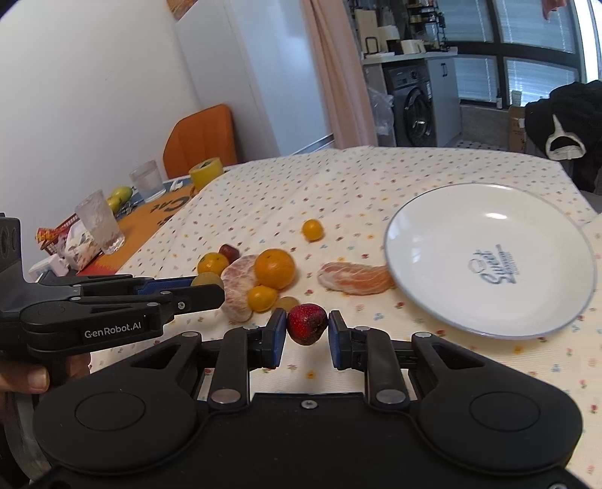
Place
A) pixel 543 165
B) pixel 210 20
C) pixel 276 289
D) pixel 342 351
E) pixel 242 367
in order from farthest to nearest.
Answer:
pixel 210 20 → pixel 543 165 → pixel 276 289 → pixel 342 351 → pixel 242 367

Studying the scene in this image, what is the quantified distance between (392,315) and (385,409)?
17.7 centimetres

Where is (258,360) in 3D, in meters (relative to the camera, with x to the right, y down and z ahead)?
(-0.019, 0.040, 0.095)

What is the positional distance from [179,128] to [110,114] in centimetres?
37.9

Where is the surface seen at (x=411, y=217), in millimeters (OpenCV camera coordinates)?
(104, -33, 274)

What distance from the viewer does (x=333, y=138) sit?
1268 mm

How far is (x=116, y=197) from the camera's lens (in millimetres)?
724

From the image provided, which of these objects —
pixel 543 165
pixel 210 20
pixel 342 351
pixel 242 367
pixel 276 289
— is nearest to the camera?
pixel 242 367

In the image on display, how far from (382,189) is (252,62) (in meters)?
0.84

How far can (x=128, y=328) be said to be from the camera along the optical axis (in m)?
0.12

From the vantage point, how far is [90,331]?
0.335 ft

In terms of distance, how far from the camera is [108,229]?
1.545ft

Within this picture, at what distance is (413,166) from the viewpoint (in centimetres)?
43.9

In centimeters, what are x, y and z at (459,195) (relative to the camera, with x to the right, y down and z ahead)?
(16.7, -6.0, 28.0)

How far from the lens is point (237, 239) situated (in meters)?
0.39

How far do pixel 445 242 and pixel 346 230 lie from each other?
0.12 metres

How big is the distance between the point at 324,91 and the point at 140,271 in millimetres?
1100

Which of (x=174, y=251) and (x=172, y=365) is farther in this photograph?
(x=174, y=251)

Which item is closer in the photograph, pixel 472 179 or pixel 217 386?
pixel 217 386

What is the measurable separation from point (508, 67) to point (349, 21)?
181.7 centimetres

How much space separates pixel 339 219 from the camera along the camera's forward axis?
355 mm

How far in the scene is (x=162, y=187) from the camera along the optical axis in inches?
27.70

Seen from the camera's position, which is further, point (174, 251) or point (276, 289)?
point (174, 251)
